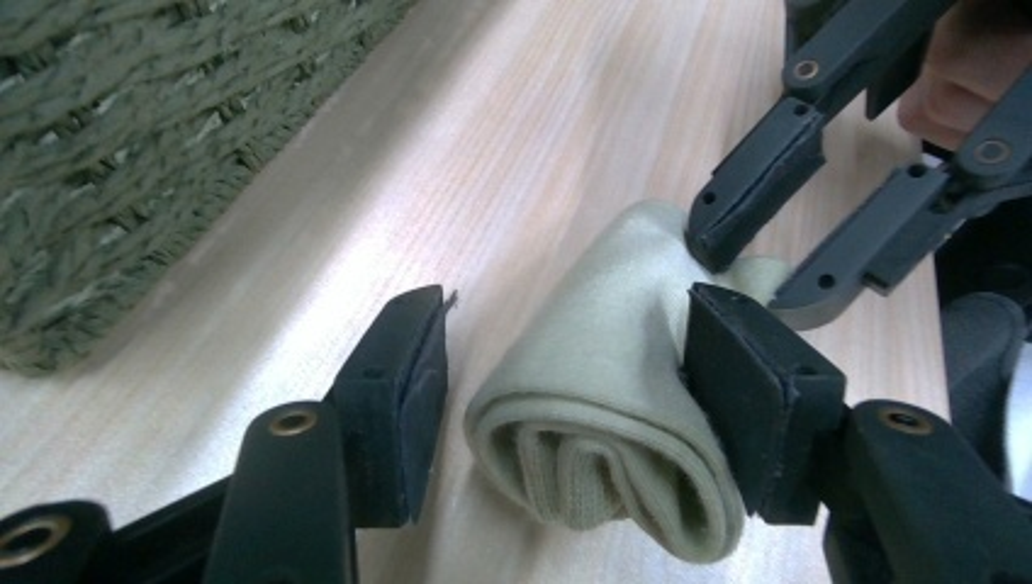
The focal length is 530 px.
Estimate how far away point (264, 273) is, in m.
0.119
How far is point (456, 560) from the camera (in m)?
0.102
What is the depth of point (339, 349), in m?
0.115
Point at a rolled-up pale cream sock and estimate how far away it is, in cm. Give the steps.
Position in the image: (590, 434)
Edge pixels: (468, 410), (680, 381)
Apparent size = √((680 - 468)² + (410 - 381)²) = 214 px
Actual size ≈ 3.5 cm
Distance = focal length · actual size / apparent size = 530 · 3.5 / 214 = 8.7 cm
